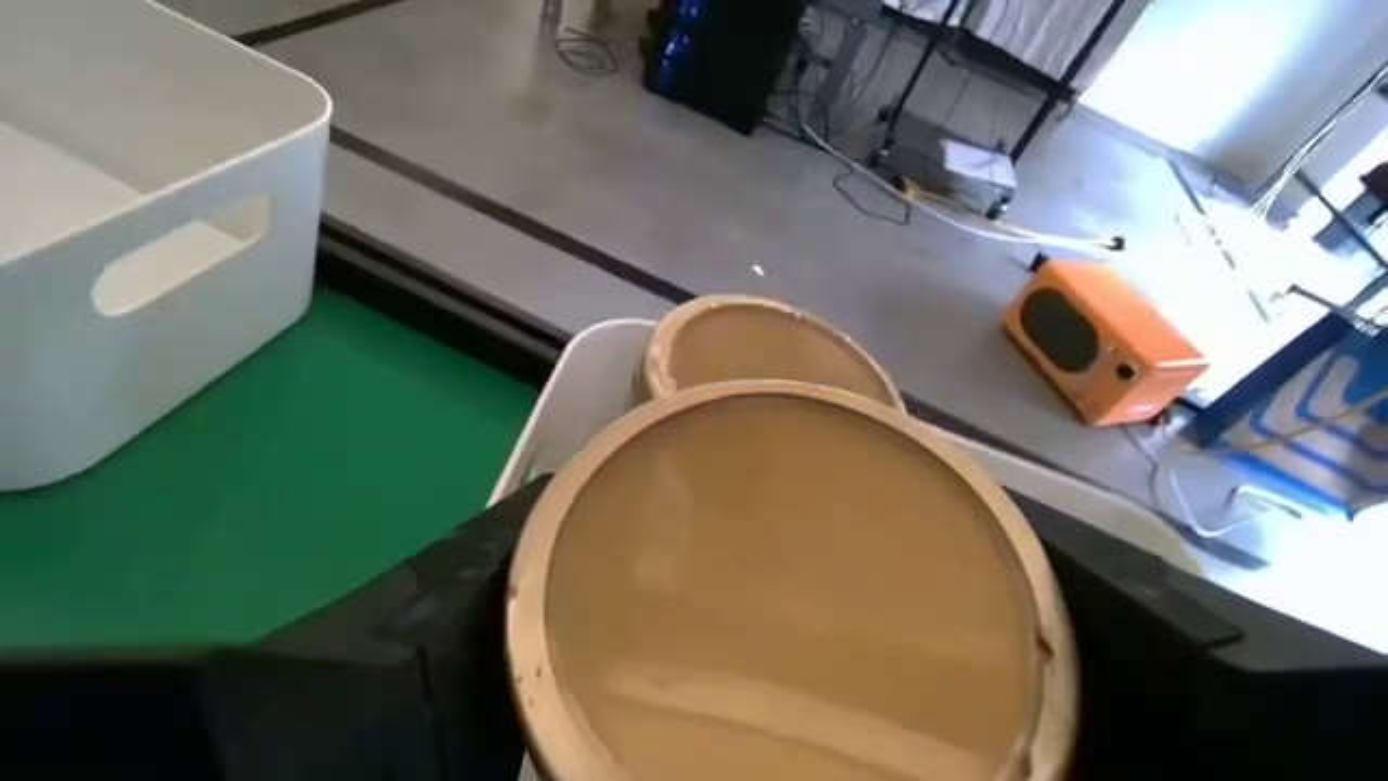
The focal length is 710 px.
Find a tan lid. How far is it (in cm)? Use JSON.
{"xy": [788, 615], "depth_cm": 8.1}
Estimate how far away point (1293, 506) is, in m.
2.064
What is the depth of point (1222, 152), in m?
3.990
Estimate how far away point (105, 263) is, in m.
0.170
